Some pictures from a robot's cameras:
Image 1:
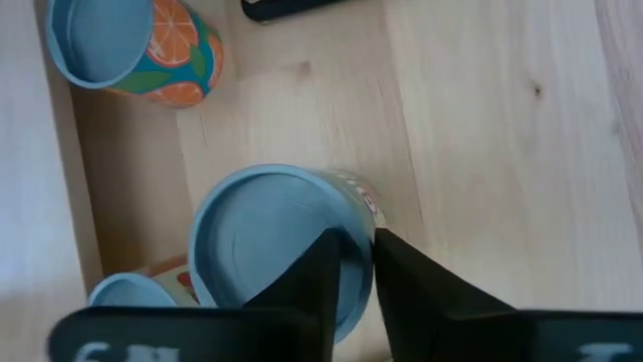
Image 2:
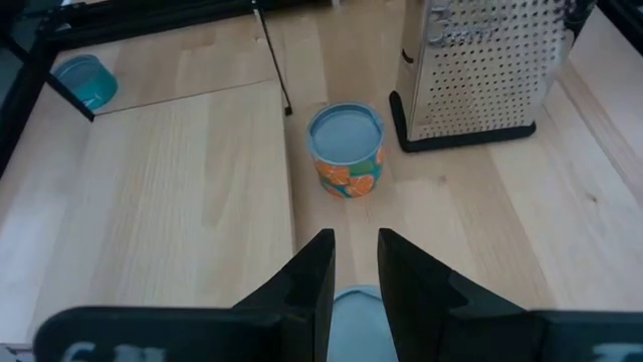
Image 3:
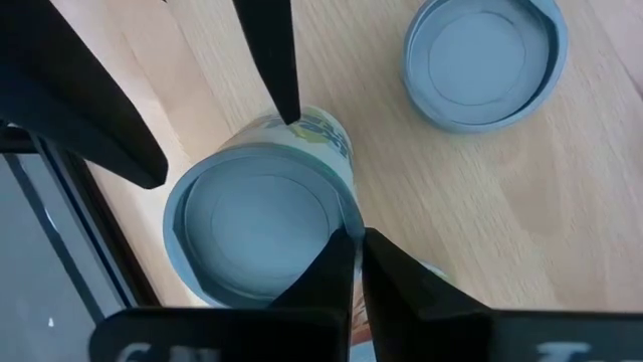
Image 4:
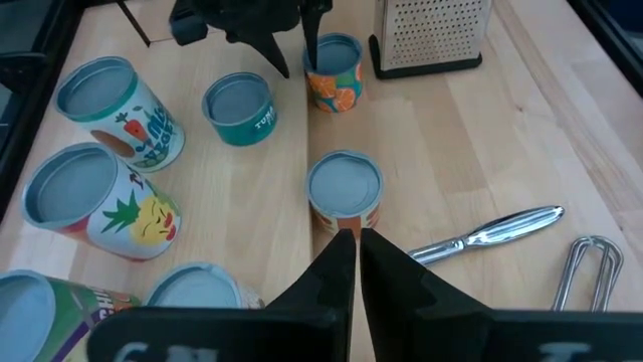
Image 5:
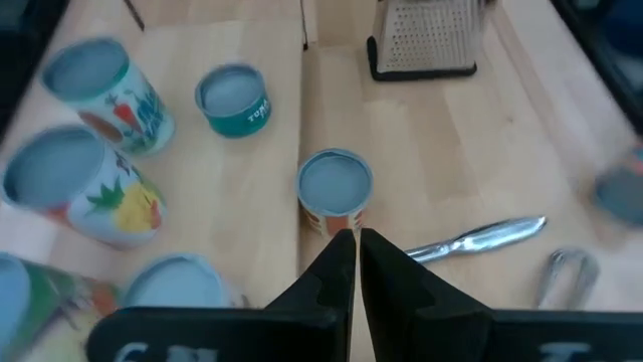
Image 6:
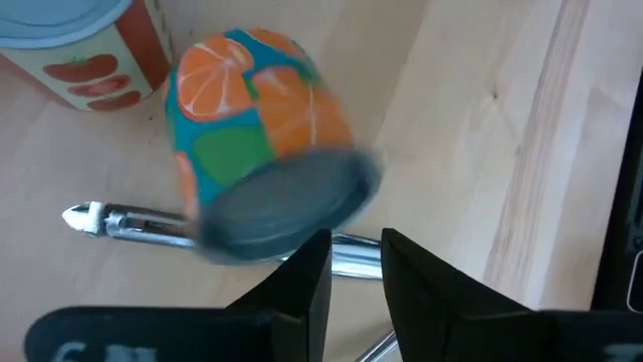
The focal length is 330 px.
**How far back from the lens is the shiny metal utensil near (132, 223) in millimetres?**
132

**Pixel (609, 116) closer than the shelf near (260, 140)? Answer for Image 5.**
No.

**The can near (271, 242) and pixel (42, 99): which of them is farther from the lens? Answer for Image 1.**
pixel (42, 99)

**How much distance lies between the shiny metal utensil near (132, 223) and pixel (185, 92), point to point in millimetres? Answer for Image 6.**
66

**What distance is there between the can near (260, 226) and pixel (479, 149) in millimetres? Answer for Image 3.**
121

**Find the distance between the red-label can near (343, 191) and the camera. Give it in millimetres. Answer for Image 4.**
276

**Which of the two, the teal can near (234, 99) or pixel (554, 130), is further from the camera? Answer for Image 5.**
pixel (554, 130)

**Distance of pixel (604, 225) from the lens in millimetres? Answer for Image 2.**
257

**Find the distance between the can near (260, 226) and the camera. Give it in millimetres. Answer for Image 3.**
123

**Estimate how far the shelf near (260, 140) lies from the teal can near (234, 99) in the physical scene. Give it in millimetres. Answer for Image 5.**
45

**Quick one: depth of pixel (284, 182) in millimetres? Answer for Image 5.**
285

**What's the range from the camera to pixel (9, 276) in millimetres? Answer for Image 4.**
181

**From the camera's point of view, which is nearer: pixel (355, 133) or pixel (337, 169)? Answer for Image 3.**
pixel (337, 169)

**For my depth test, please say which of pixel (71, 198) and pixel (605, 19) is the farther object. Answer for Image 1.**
pixel (71, 198)

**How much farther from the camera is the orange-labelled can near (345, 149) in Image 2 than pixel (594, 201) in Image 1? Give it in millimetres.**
109

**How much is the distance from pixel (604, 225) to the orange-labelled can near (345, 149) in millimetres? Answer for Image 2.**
215

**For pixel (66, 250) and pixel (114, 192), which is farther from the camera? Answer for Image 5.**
pixel (66, 250)

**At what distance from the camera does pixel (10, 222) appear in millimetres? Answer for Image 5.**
329

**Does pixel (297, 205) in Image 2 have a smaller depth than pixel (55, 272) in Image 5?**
No.

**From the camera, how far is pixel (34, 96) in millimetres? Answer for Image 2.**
428

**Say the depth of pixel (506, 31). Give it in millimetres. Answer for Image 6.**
218

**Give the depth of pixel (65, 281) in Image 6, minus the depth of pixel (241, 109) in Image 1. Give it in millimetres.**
-69

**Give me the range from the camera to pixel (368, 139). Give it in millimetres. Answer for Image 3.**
186

